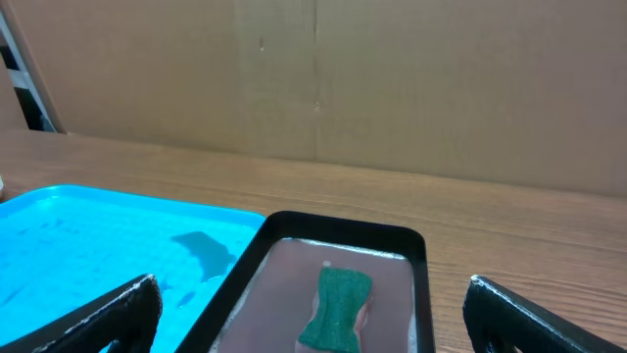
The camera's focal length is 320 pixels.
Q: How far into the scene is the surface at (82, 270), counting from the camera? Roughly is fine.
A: 0.36 m or so.
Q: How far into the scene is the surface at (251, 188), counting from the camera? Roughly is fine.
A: 0.55 m or so.
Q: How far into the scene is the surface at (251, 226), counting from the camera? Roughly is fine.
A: 0.44 m or so.
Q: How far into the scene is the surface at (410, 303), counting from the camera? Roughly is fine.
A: 0.32 m or so.
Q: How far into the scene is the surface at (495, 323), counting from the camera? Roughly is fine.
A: 0.08 m or so.
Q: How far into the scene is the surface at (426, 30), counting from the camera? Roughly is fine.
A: 0.49 m or so.
